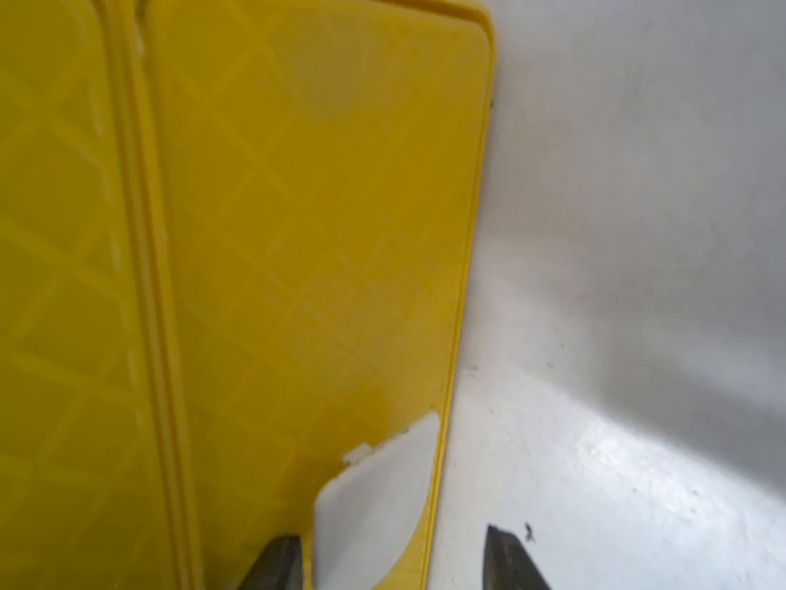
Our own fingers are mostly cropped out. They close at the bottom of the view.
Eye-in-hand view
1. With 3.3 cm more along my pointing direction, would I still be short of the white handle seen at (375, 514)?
no
